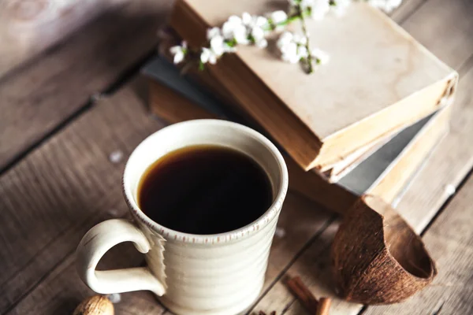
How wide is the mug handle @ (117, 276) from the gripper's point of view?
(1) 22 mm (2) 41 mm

2

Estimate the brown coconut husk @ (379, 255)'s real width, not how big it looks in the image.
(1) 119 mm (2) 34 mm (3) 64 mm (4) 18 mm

3

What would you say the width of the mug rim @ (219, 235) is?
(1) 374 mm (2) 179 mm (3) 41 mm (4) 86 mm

4

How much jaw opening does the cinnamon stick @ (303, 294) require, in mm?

9 mm

